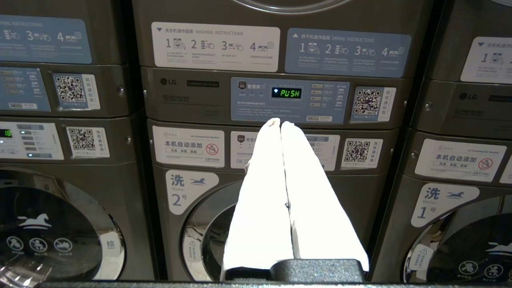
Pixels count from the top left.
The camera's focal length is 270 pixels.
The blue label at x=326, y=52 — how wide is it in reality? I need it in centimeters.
9.4 centimeters

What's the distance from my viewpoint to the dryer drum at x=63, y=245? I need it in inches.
33.3 inches

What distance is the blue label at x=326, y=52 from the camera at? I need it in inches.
23.3 inches

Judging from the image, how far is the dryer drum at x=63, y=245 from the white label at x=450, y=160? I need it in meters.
1.174 meters

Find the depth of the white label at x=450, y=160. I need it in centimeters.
68.5 centimeters

